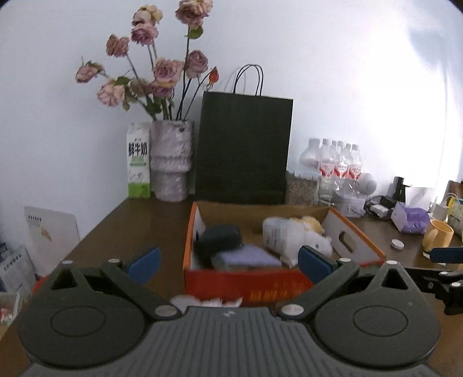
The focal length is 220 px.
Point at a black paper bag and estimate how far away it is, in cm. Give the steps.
Pixel: (243, 141)
Opposite edges: (198, 144), (287, 153)
Apparent size = √((287 - 198)² + (153 - 144)²) = 89 px
Real size ≈ 24.8 cm
Distance = focal length × real size / apparent size = 220 × 24.8 / 89 = 61.3 cm
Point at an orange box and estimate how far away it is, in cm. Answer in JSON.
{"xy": [261, 284], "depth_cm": 26.5}
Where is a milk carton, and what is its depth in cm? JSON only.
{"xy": [139, 132], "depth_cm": 58.8}
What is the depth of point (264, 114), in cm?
56.0
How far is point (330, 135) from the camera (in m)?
0.680
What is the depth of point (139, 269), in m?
0.106
